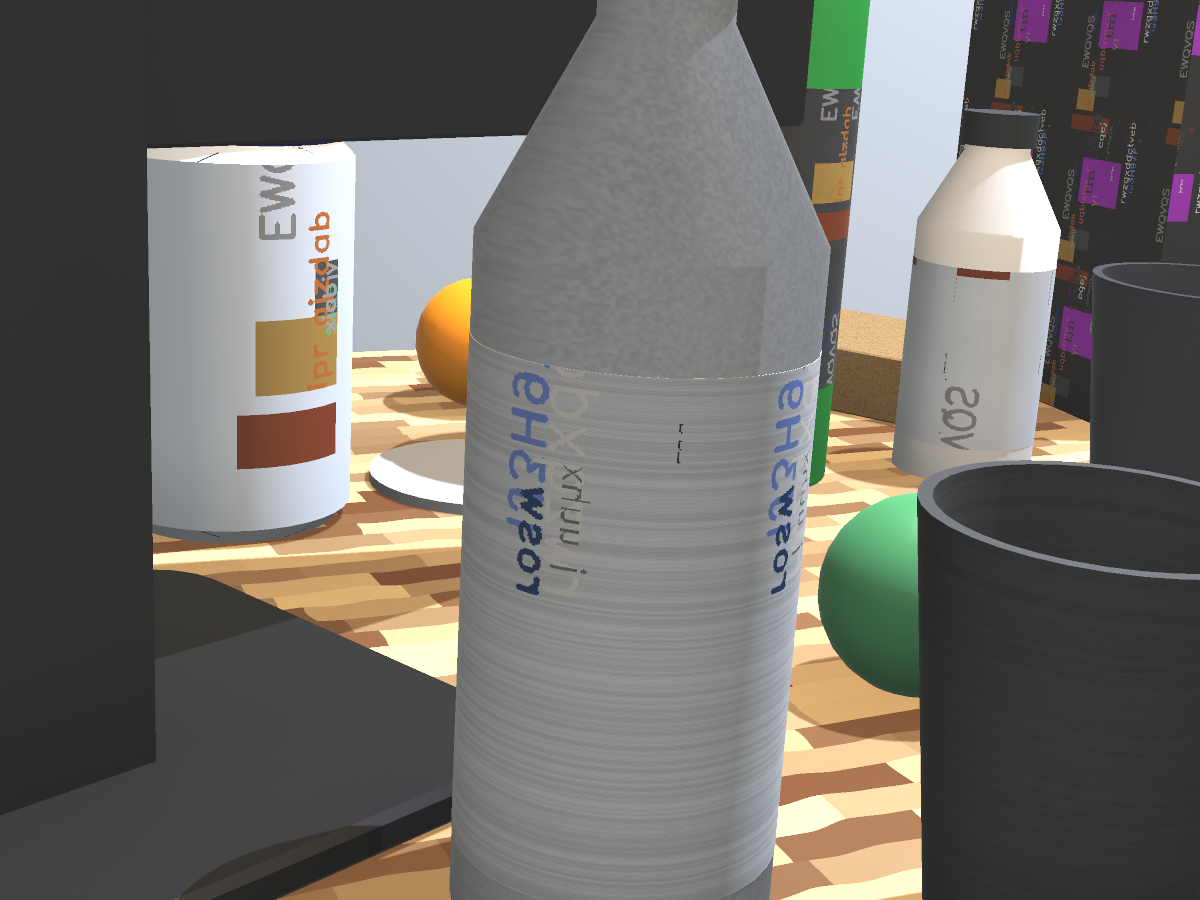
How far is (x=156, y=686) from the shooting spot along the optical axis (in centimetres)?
42.1

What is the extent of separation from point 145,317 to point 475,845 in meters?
0.130

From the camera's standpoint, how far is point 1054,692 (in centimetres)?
29.8

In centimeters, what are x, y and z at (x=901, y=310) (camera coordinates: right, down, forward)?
(62.5, -28.9, 345.8)

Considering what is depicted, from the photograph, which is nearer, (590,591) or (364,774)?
(590,591)

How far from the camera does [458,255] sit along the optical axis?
3.682 meters

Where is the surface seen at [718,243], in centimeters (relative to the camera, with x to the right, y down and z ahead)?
(2.1, -3.6, 29.0)

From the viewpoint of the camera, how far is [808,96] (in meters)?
0.610

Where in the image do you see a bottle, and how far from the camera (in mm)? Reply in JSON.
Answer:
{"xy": [978, 304], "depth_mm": 658}

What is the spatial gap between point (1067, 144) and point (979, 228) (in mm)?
179

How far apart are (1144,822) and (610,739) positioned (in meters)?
0.099

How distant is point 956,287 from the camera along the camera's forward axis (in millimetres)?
660

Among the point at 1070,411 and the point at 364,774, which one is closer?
the point at 364,774

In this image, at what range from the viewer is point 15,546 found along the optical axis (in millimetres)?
342

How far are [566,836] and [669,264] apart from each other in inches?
4.39

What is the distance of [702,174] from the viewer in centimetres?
29.2

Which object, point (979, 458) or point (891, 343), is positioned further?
point (891, 343)

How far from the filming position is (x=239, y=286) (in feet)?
1.741
